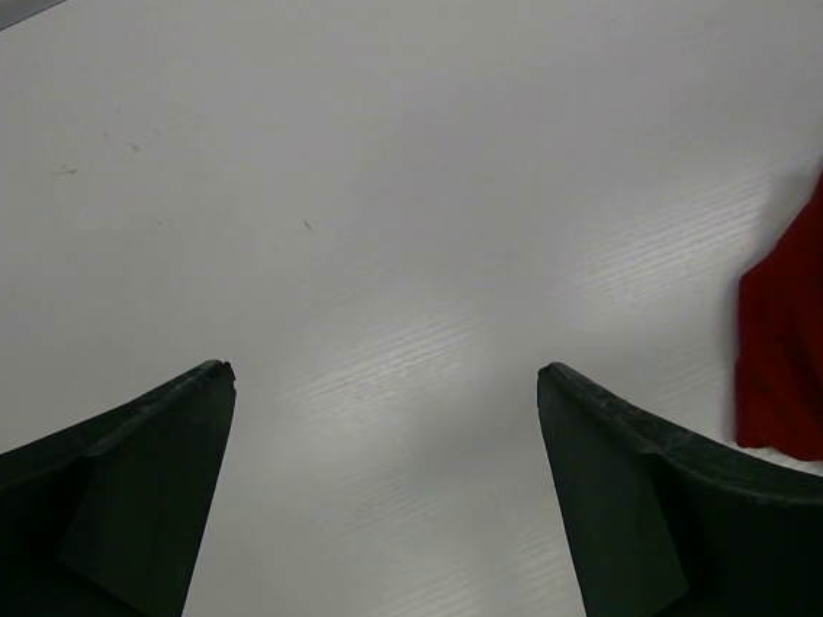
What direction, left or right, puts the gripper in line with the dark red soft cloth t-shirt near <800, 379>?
Right.
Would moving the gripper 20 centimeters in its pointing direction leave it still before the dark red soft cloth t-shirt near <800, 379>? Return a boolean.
False
